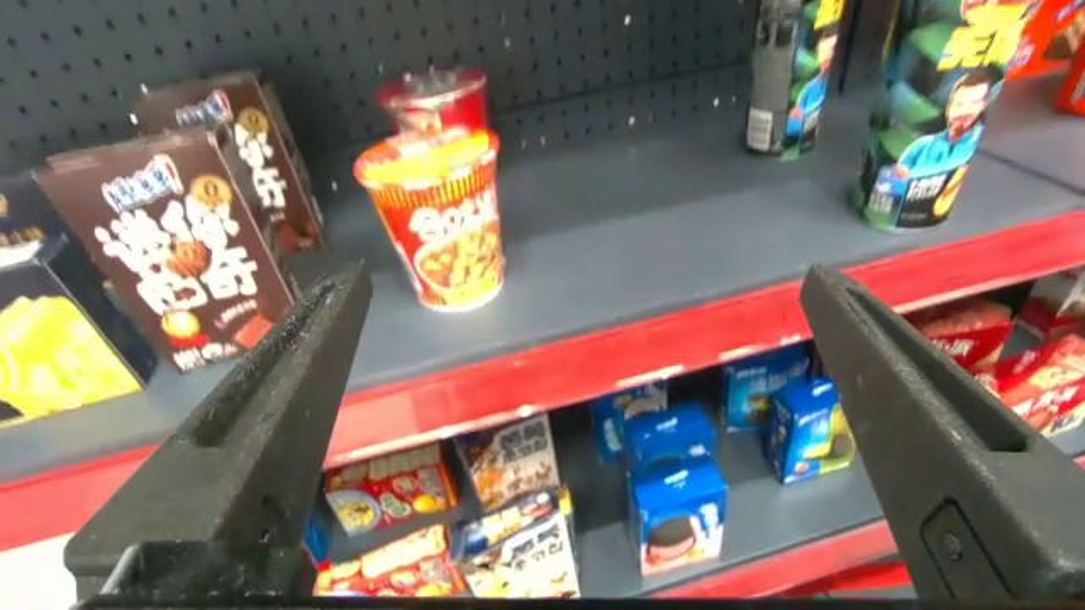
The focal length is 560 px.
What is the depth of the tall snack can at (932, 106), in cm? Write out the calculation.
True size ≈ 6.5 cm
Opposite edges: (887, 90), (983, 125)
Size in the image = sqrt((983 - 887)^2 + (125 - 90)^2) = 102 px
Distance from the camera = focal length * true size / size in the image = 560 * 6.5 / 102 = 35.7 cm
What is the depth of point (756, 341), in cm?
38.7
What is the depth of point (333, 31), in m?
0.49
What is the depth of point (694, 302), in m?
0.38
